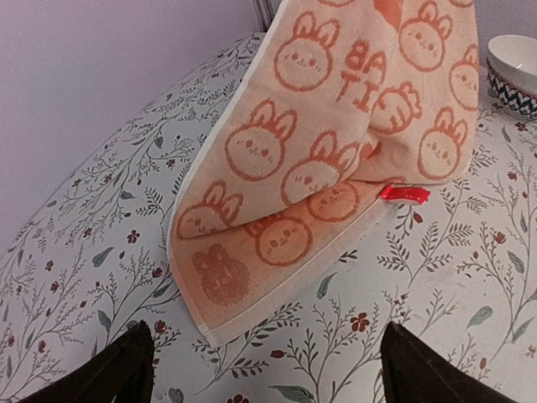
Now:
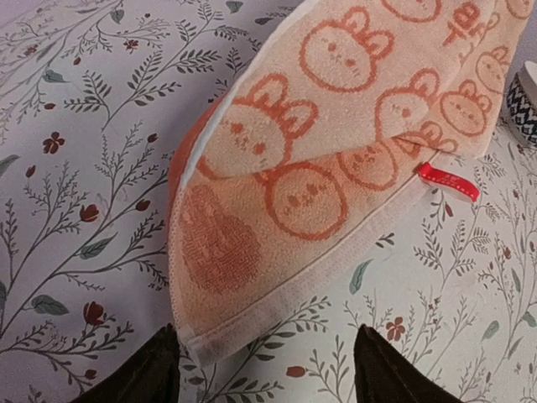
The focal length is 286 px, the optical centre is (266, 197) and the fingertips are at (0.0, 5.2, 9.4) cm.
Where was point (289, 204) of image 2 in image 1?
[270, 246]
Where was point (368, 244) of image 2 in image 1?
[329, 262]
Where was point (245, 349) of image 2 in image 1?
[243, 339]
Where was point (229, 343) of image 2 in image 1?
[231, 334]
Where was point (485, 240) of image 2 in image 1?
[466, 233]
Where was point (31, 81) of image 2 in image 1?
[113, 200]
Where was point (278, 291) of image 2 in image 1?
[262, 301]
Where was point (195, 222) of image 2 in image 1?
[209, 266]
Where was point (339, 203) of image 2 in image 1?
[306, 238]
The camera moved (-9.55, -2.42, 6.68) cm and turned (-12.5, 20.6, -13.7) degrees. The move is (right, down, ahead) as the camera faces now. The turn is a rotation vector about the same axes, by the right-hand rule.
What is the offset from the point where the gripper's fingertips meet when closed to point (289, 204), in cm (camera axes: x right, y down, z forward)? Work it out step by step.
Same point in image 1: (270, 246)
Lens distortion: small
With the camera's turn undone = (270, 246) rotated by (12.5, -20.6, 13.7) degrees = (159, 171)
Disparity in x = 159 − 289 = -130 px
Pixels from centre = 159 − 266 = -107 px
Depth = (focal length × move right − pixels from centre × move ahead) ÷ disparity = (286 × (-9.55) − (-107) × 6.68) ÷ (-130) = (-2731.3 − (-714.76)) ÷ (-130) = -2016.54 ÷ (-130) = 15.5 cm
Right of the camera = (x − centre x) × depth ÷ focal length = (289 − 266) × 15.5 ÷ 286 = 1.2 cm
Down from the camera = (y − centre y) × depth ÷ focal length = (204 − 197) × 15.5 ÷ 286 = 0.4 cm
From the fingertips = (right, down, depth) − fingertips = (1.2, 0.4, 15.5) − (0.0, 5.2, 9.4) = (1.2, -4.8, 6.1) cm
Would the fingertips close on that exact spot? no
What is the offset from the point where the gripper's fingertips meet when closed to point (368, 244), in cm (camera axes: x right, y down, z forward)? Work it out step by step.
Same point in image 1: (329, 262)
Lens distortion: small
With the camera's turn undone = (329, 262) rotated by (12.5, -20.6, 13.7) degrees = (216, 199)
Disparity in x = 216 − 368 = -152 px
Pixels from centre = 216 − 266 = -50 px
Depth = (focal length × move right − pixels from centre × move ahead) ÷ disparity = (286 × (-9.55) − (-50) × 6.68) ÷ (-152) = (-2731.3 − (-334)) ÷ (-152) = -2397.3 ÷ (-152) = 15.8 cm
Right of the camera ≈ 6.0 cm
Down from the camera ≈ 2.7 cm
From the fingertips = (right, down, depth) − fingertips = (6.0, 2.7, 15.8) − (0.0, 5.2, 9.4) = (6.0, -2.5, 6.4) cm
Would the fingertips close on that exact spot? no
